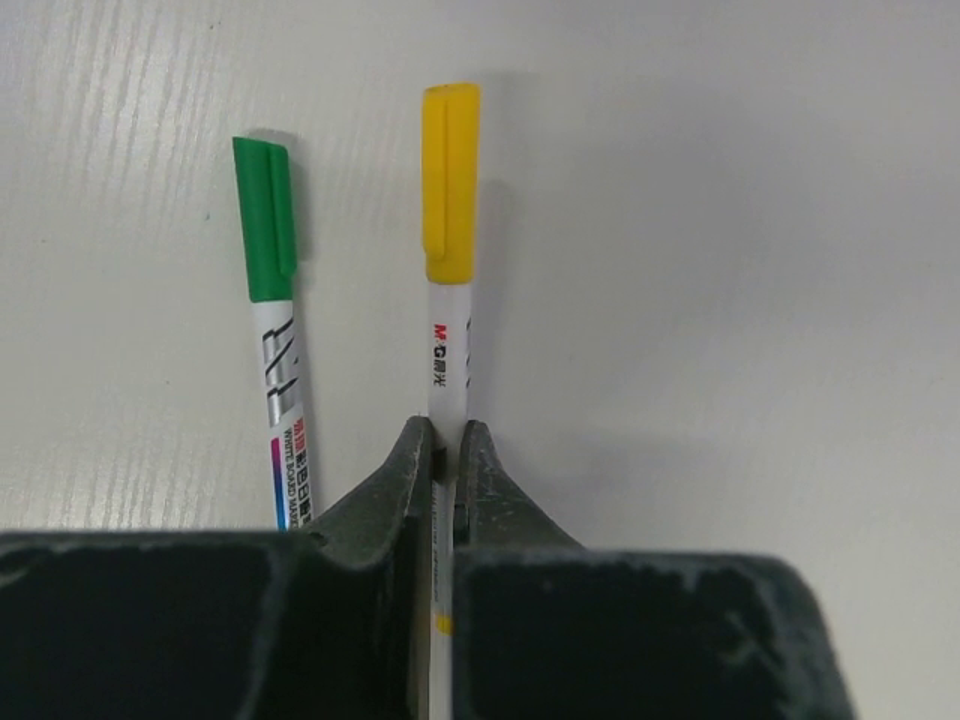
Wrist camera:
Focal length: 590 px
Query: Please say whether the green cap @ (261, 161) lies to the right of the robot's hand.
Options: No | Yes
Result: No
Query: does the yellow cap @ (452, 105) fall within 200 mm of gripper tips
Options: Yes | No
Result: Yes
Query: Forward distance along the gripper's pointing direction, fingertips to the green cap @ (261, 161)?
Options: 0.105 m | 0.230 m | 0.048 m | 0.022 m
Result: 0.048 m
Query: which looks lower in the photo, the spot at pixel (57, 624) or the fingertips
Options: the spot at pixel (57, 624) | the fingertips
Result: the spot at pixel (57, 624)
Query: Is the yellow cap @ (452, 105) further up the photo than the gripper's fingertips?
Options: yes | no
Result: yes
